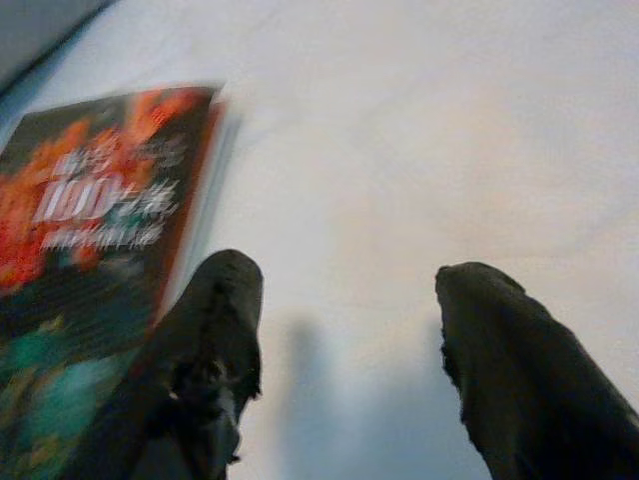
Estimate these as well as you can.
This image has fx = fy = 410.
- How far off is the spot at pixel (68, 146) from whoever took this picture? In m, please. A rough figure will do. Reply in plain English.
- 0.24 m from the camera.
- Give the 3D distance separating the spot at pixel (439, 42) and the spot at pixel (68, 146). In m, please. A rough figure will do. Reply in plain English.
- They're about 0.23 m apart.
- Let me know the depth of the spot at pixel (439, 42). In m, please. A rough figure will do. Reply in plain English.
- Roughly 0.25 m from the viewpoint.
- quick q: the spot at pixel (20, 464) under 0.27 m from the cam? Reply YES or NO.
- YES
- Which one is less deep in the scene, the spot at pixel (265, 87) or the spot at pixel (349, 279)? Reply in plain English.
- Should be the spot at pixel (349, 279).
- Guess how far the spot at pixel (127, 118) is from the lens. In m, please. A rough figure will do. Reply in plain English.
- Around 0.24 m.
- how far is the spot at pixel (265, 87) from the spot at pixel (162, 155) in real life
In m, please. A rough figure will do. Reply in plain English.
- 0.08 m or so.
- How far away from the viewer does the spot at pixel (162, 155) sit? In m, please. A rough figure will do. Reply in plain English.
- I'd say 0.22 m.
